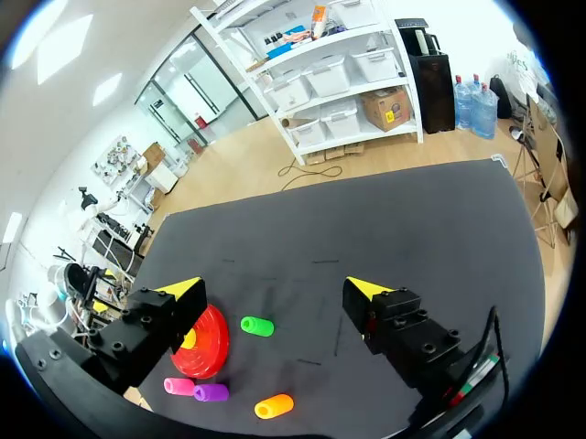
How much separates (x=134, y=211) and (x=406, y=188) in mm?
4390

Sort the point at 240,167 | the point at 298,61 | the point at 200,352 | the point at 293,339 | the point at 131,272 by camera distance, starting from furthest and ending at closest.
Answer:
the point at 240,167
the point at 131,272
the point at 298,61
the point at 200,352
the point at 293,339

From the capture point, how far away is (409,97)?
976 millimetres

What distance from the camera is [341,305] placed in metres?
0.247

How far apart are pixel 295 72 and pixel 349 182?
126.6cm

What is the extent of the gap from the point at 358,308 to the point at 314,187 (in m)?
0.346

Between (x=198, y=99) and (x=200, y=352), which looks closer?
(x=200, y=352)

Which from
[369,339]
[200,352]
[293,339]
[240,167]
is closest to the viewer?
[369,339]

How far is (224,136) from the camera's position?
3.824 meters

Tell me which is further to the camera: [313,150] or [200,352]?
[313,150]

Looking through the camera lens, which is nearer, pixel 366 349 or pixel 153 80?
pixel 366 349

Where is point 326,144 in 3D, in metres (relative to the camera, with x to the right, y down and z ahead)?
(0.364, -0.559, 1.478)

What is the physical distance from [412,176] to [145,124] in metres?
5.068

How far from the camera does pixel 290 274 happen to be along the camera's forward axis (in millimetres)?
321

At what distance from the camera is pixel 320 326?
24.1 cm

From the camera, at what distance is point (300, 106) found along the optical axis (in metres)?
1.226

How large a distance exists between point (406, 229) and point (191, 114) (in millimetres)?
4365

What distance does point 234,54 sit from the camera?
1050 mm

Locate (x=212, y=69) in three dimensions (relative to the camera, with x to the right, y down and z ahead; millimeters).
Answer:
(-1198, -2530, 2525)

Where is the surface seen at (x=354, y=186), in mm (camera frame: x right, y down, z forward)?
(146, -55, 365)

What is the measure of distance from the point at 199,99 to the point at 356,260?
13.282ft

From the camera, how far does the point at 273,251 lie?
370mm

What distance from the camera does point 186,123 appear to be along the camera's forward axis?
363.6 cm
